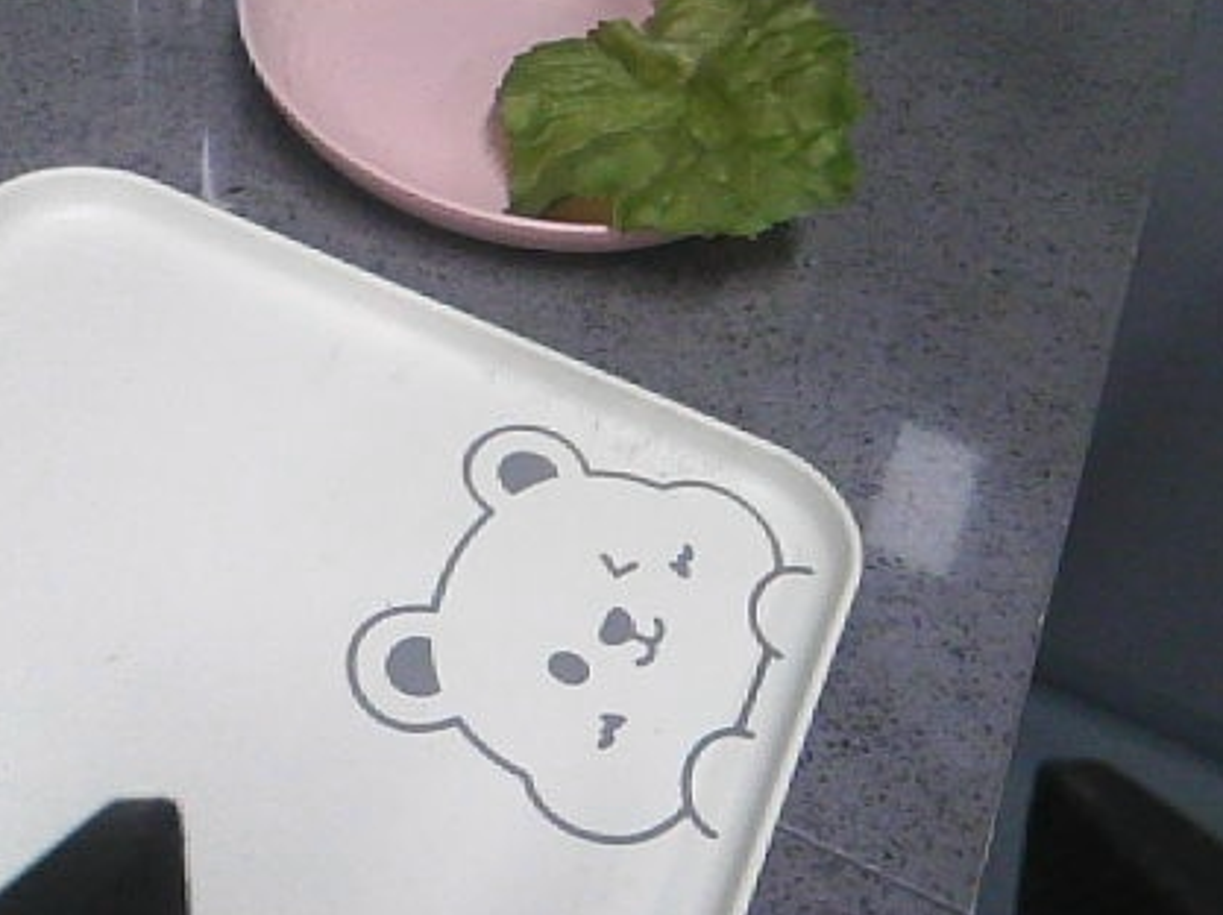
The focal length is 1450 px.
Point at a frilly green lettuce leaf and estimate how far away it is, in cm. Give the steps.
Position in the image: (705, 118)
Endpoints: (507, 153), (852, 69)
Apparent size = √((852 − 507)² + (153 − 69)²) = 355 px
Physical size ≈ 11.6 cm
Depth = focal length × physical size / apparent size = 1450 × 11.6 / 355 = 47.4 cm
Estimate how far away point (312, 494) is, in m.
0.386
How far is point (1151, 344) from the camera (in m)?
1.053
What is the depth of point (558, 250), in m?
0.449
